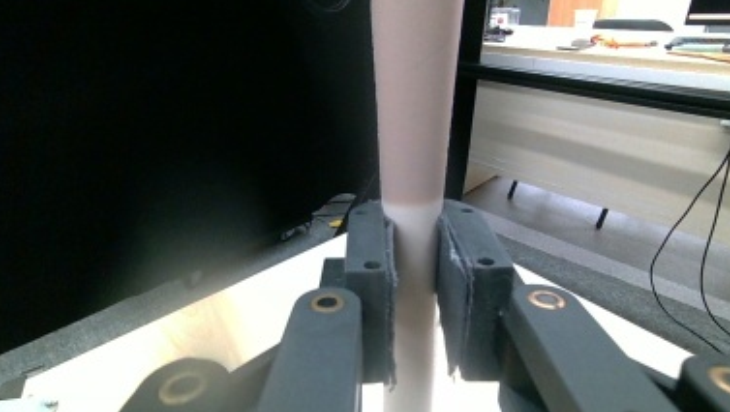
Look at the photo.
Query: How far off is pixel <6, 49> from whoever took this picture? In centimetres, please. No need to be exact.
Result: Estimated at 80 centimetres.
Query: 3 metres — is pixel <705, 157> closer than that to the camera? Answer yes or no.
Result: Yes
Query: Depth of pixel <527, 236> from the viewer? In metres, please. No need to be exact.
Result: Roughly 1.89 metres.
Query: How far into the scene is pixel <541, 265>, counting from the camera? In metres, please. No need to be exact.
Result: The camera is 1.70 metres from pixel <541, 265>.
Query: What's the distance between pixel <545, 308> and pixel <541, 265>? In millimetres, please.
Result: Approximately 1790 millimetres.
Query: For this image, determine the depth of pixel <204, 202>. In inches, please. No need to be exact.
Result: I'd say 46 inches.
